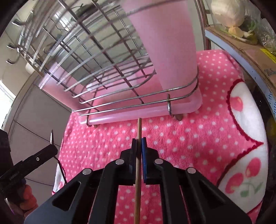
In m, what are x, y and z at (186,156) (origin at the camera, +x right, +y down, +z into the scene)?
(0.067, 0.060, 0.130)

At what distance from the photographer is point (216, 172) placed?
9.7 centimetres

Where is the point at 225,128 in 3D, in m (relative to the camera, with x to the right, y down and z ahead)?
(0.131, 0.022, 0.118)

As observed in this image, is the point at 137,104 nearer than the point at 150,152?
No

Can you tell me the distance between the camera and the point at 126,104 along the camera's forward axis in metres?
0.178

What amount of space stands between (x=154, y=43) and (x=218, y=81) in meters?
0.159

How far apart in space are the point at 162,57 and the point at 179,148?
0.121 meters

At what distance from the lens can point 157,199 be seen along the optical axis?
11.4 centimetres

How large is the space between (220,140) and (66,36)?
112.4cm

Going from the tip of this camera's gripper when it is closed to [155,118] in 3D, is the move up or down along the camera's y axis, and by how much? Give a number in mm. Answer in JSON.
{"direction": "up", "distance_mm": 29}

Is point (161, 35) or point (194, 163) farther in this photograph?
point (194, 163)

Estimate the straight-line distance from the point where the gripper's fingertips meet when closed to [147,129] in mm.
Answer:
53

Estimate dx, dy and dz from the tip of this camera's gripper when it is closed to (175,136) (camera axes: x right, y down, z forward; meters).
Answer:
(0.056, -0.002, 0.023)

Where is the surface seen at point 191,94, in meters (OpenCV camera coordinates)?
(0.071, -0.026, 0.127)

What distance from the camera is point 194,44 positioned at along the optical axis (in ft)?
0.261

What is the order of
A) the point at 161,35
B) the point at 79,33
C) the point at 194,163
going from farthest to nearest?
the point at 79,33
the point at 194,163
the point at 161,35

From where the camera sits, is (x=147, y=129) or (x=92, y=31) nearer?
(x=147, y=129)

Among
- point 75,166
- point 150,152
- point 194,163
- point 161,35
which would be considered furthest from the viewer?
point 75,166

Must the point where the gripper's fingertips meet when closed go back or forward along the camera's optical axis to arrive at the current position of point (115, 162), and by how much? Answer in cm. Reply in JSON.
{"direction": "back", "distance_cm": 5.1}

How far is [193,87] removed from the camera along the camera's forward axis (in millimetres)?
123

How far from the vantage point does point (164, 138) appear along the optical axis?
0.159m

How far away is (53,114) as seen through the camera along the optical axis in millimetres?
708

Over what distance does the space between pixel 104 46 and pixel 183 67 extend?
896 mm

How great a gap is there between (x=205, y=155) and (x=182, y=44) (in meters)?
0.137

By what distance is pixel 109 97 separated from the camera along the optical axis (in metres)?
0.213

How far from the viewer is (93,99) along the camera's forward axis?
16.5cm

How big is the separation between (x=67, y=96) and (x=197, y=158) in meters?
0.245
